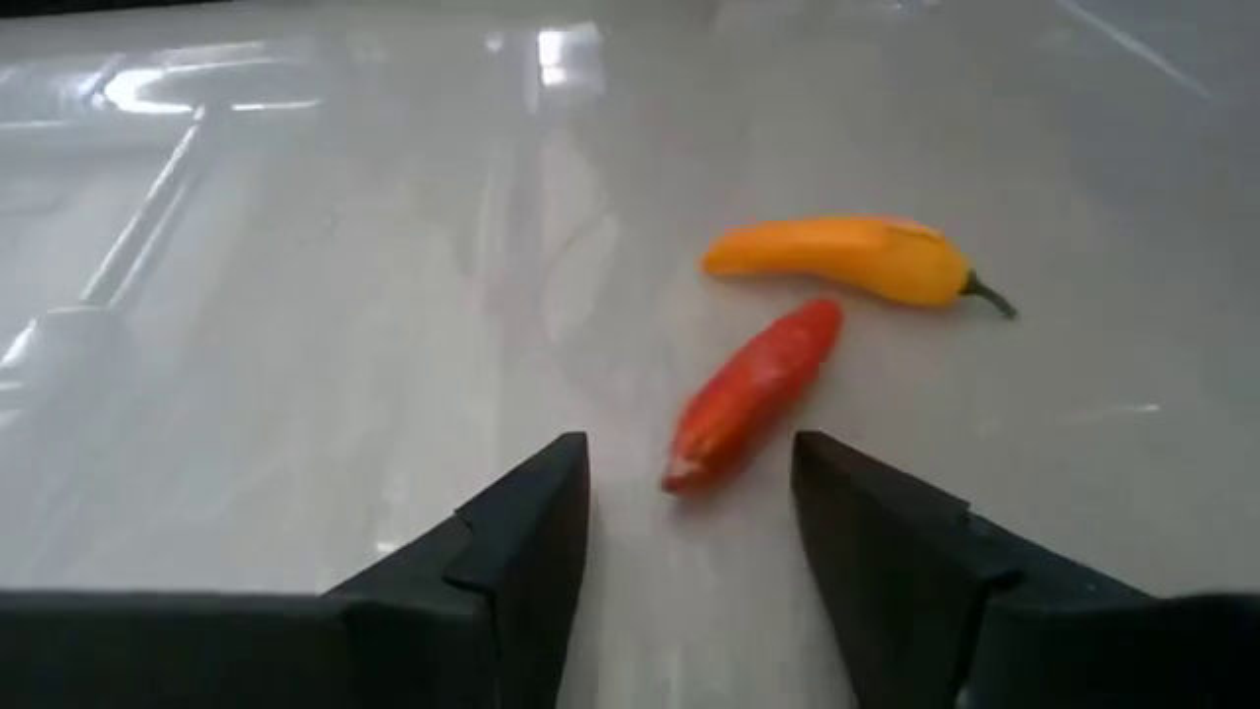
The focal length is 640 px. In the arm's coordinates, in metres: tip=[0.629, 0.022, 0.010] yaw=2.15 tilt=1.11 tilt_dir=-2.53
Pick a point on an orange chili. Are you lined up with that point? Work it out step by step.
Orange chili: pixel (847, 260)
Spot straight below the gripper: (694, 472)
Error right in the picture ≈ 0.034 m
Error up in the picture ≈ 0.043 m
Picture right, in the arm's axes = (cos(yaw), sin(yaw)) = (cos(2.15), sin(2.15)) = (-0.547, 0.837)
Picture up, in the arm's axes = (-sin(yaw), cos(yaw)) = (-0.837, -0.547)
Move = error right × picture right + error up × picture up = 0.034 × (-0.547, 0.837) + 0.043 × (-0.837, -0.547) = (-0.055, 0.005) m
Goal = tip + move = (0.629, 0.022) + (-0.055, 0.005) = (0.574, 0.027) m
Distance to move = √((-0.055)² + 0.005²) = 0.055 m
Lined up (within 0.02 m)? 0.055 ≥ 0.02, so no
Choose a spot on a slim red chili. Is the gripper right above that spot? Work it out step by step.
Slim red chili: pixel (753, 390)
Spot straight below the gripper: (694, 472)
Error right in the picture ≈ 0.011 m
Error up in the picture ≈ 0.012 m
Picture right, in the arm's axes = (cos(yaw), sin(yaw)) = (cos(2.15), sin(2.15)) = (-0.547, 0.837)
Picture up, in the arm's axes = (-sin(yaw), cos(yaw)) = (-0.837, -0.547)
Move = error right × picture right + error up × picture up = 0.011 × (-0.547, 0.837) + 0.012 × (-0.837, -0.547) = (-0.016, 0.003) m
Goal = tip + move = (0.629, 0.022) + (-0.016, 0.003) = (0.613, 0.025) m
Distance to move = √((-0.016)² + 0.003²) = 0.016 m
Lined up (within 0.02 m)? 0.016 < 0.02, so yes
